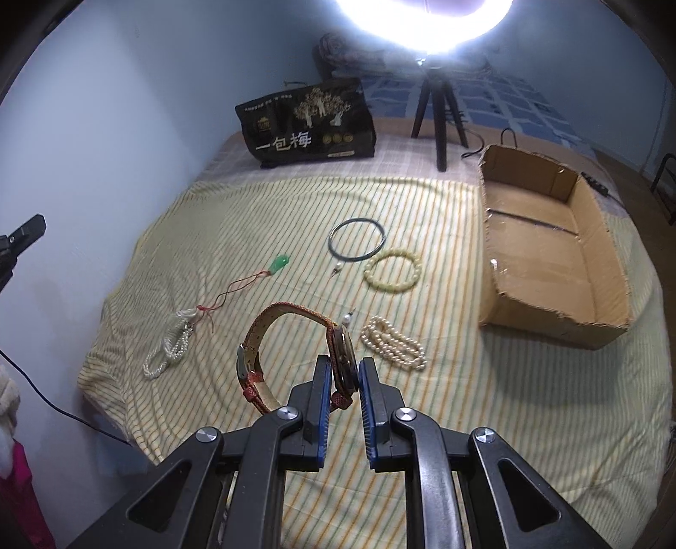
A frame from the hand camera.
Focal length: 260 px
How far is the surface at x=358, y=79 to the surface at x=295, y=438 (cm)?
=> 44.5 centimetres
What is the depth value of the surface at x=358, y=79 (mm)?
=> 329 millimetres
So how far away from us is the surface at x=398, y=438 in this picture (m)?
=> 0.065 metres
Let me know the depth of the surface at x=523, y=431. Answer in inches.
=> 6.2 inches
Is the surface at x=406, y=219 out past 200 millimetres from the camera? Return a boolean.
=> true
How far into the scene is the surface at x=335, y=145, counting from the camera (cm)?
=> 42.7 centimetres
